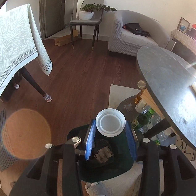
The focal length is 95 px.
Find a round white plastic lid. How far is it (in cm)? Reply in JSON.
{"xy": [110, 124], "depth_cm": 12.4}
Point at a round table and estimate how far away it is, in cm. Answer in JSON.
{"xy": [180, 91], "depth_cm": 19.0}
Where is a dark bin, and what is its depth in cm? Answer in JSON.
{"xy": [123, 165], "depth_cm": 32.2}
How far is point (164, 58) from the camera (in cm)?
28.7
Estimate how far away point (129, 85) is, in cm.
90.3
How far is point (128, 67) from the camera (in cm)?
107.7
